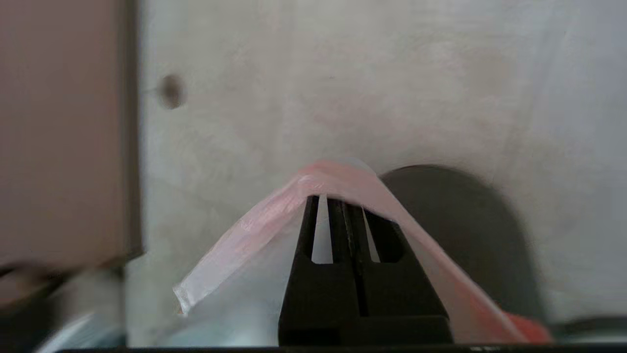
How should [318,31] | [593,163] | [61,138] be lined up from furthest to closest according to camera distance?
[61,138] > [318,31] > [593,163]

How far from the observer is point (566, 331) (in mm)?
344

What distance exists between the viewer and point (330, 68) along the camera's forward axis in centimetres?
39.7

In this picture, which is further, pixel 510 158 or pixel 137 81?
pixel 137 81

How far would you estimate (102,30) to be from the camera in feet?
1.648

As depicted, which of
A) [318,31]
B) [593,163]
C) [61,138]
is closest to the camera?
[593,163]

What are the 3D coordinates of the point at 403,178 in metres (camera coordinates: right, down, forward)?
(0.104, 0.001, 0.368)

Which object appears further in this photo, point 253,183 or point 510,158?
point 253,183

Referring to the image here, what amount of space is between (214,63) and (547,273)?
522mm

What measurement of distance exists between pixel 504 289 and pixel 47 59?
2.243 feet

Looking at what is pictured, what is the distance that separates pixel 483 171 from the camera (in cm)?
33.9

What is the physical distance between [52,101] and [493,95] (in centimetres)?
60.9

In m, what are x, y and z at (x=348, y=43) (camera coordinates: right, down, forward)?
(0.041, -0.163, 0.382)

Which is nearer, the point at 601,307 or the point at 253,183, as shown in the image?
the point at 601,307

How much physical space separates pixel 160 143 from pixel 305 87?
33.2cm

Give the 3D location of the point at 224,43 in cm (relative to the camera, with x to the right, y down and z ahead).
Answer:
(-13.7, -20.3, 47.3)

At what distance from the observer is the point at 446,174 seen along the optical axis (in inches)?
13.71

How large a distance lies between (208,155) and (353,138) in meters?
0.270

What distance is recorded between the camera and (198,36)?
1.619 ft

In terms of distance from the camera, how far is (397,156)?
1.225ft

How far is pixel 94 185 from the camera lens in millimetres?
577

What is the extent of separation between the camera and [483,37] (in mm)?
307

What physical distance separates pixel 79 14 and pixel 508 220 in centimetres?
65.5
